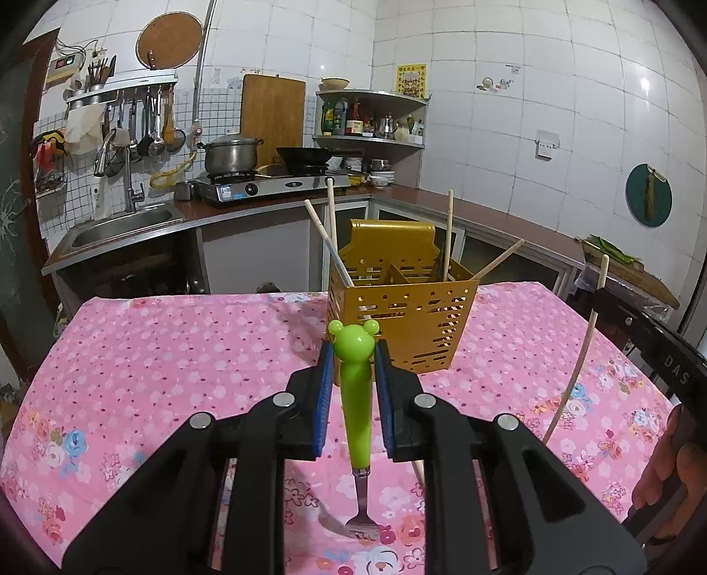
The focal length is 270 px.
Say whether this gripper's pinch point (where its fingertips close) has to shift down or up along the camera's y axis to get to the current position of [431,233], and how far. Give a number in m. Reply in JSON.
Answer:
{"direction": "up", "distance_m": 0.093}

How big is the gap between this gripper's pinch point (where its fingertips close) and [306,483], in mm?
152

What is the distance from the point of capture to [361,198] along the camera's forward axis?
1.37 m

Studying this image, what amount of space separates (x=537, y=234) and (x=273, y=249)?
1237 millimetres

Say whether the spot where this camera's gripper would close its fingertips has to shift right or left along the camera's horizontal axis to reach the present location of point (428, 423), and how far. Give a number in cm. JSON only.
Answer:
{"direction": "right", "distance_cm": 2.2}

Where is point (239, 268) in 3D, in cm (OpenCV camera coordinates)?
(-47.8, -5.6, 108.1)

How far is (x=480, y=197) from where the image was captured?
1531 millimetres

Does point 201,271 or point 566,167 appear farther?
point 566,167

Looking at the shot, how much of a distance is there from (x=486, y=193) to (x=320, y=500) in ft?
5.70

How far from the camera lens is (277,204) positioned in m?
1.03

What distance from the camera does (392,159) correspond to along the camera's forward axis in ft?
6.06

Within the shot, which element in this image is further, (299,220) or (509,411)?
(299,220)

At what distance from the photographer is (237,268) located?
106.9 centimetres

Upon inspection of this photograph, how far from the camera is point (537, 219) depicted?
51.62 inches

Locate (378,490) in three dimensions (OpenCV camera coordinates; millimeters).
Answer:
(22, 178, 183)

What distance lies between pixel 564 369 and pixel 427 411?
0.41 meters

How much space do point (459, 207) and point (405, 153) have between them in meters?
0.70

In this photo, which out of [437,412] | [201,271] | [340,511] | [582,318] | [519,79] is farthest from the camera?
[519,79]

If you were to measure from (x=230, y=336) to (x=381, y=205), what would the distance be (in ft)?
3.87

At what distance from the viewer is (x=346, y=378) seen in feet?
0.38

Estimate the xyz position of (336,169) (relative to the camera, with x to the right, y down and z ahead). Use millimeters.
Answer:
(-110, -731, 1669)

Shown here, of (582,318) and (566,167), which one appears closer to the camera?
(582,318)

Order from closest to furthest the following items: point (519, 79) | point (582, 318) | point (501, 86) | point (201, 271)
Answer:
1. point (582, 318)
2. point (201, 271)
3. point (519, 79)
4. point (501, 86)

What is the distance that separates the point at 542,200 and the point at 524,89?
69.1 centimetres

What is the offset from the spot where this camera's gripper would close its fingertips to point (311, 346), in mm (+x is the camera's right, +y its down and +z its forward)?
(-53, 49, 215)

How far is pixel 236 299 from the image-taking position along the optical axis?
16.45 inches

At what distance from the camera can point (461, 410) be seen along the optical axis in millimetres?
267
